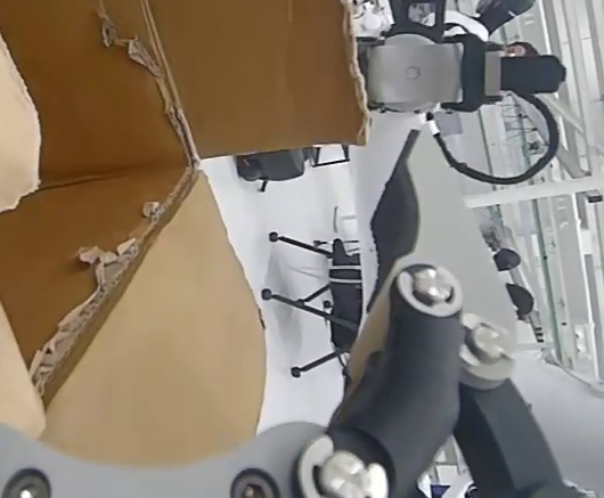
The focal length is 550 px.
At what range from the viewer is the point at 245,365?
346 mm

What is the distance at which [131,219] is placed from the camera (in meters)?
0.295

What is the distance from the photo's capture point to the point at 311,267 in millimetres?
4105

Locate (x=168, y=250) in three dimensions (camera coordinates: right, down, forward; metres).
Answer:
(-0.068, 0.002, 0.290)

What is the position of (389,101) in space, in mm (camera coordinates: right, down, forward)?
(56, -93, 364)

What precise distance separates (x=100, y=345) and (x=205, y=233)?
0.478ft

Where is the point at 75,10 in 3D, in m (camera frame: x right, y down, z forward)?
(-0.129, -0.139, 0.288)

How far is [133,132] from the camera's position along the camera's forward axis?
0.327 meters

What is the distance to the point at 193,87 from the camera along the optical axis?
34.1 centimetres

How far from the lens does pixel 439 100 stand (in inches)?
14.22

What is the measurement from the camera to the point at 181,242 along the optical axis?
309 mm

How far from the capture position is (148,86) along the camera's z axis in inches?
12.25

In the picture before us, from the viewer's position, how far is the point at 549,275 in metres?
7.462
